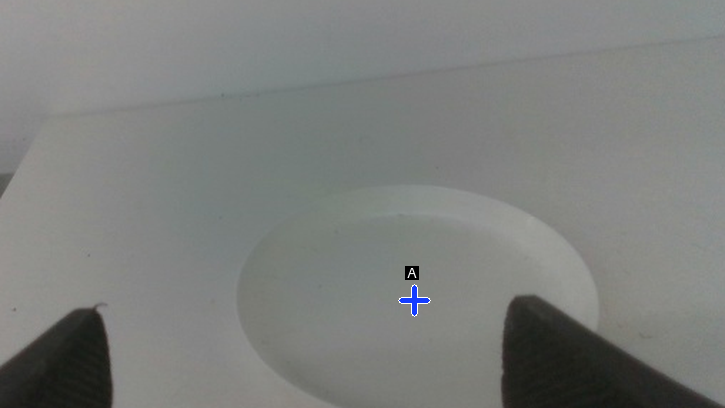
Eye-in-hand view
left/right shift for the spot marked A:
Right 6.5 cm
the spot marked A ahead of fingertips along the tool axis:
19.9 cm
